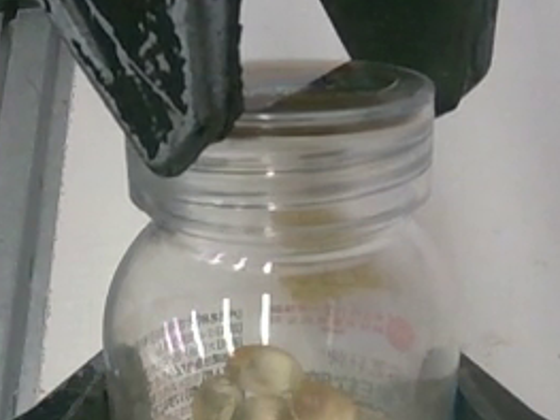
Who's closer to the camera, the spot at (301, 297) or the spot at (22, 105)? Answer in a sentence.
The spot at (301, 297) is nearer.
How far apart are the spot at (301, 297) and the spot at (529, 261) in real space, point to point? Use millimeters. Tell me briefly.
Straight line: 287mm.
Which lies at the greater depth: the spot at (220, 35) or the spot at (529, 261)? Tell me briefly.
Probably the spot at (529, 261).
